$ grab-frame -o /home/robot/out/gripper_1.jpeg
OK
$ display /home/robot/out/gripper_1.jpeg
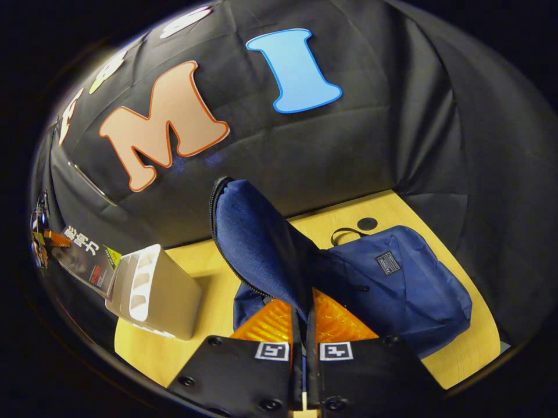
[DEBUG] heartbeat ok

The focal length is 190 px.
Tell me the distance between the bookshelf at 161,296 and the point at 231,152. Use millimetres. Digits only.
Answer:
419
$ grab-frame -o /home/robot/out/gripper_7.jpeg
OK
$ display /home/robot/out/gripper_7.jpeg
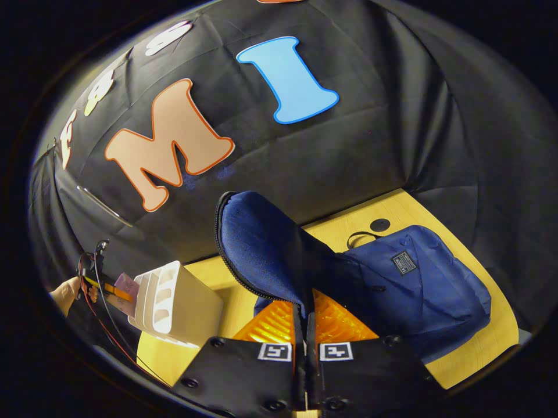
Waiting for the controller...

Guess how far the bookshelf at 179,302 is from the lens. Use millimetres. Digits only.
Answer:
344
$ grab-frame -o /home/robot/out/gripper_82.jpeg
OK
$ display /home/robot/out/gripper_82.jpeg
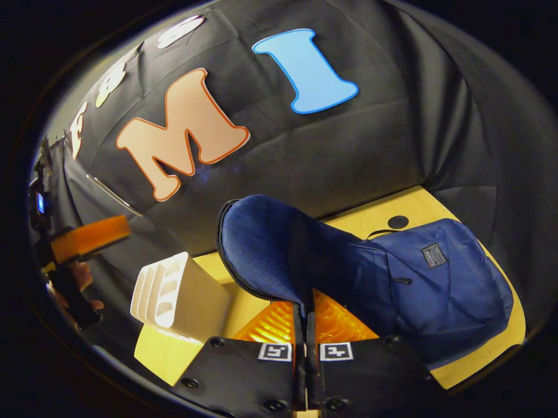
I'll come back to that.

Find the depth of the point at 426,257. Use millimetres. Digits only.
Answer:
239
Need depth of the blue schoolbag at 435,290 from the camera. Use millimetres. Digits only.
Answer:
187
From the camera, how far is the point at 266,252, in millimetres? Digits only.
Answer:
120
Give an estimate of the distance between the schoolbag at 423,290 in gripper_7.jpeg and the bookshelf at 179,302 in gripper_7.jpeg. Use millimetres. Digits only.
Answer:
510
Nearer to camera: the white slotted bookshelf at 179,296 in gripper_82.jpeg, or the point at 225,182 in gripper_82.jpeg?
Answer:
white slotted bookshelf at 179,296 in gripper_82.jpeg
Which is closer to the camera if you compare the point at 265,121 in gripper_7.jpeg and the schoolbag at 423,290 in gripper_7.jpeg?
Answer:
schoolbag at 423,290 in gripper_7.jpeg
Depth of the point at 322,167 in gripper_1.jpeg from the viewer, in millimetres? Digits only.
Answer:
440
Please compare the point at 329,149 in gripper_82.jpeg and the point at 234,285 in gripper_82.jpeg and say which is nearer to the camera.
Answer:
point at 329,149 in gripper_82.jpeg
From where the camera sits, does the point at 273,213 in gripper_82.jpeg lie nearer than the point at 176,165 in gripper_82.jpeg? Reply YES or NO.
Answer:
YES
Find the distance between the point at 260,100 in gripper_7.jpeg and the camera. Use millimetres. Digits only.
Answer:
347
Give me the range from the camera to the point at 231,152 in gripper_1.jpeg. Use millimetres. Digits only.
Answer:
415
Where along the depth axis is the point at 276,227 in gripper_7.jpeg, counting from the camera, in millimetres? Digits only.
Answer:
145
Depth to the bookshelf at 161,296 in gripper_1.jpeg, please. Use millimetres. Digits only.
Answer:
325
